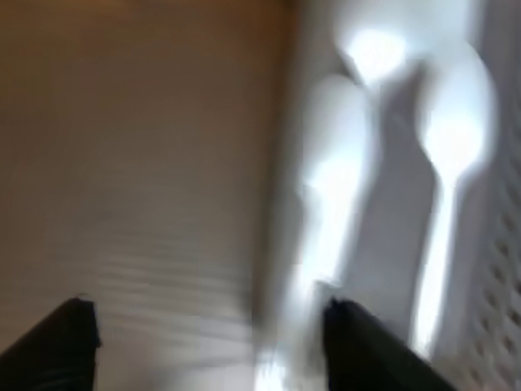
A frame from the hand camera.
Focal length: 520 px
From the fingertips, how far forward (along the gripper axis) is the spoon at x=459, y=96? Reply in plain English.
0.178 meters forward.

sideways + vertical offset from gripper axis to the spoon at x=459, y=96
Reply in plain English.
Move the gripper 0.130 meters right and 0.023 meters down.

